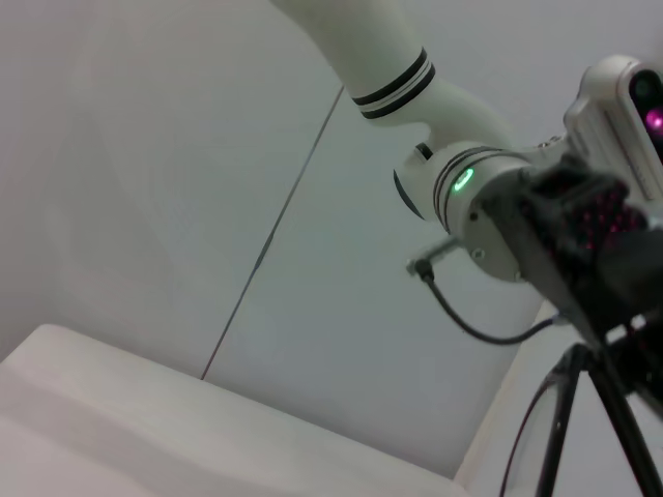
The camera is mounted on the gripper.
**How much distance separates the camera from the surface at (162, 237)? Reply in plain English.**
757 mm from the camera.

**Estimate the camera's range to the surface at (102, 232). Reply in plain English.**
742 mm, roughly.

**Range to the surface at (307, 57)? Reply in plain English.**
Looks like 761 mm.

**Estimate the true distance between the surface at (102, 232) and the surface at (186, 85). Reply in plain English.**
Best guess: 199 mm.

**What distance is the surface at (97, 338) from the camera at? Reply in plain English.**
The depth is 758 mm.

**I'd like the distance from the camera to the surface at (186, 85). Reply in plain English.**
Its depth is about 736 mm.

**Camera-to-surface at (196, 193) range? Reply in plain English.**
It's 758 mm away.

